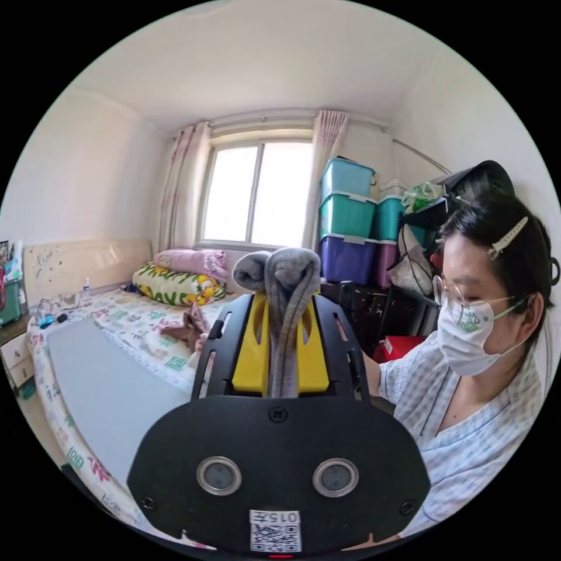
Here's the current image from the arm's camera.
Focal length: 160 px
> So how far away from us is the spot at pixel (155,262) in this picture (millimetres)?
The depth is 1542 millimetres.
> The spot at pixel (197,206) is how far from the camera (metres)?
It's 1.894 metres away.
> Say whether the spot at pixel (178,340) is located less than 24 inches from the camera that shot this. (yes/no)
no
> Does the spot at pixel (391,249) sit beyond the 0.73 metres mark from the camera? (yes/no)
yes
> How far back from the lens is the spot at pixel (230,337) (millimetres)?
Looks like 80 millimetres.
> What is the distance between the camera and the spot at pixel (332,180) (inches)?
Around 41.8 inches.
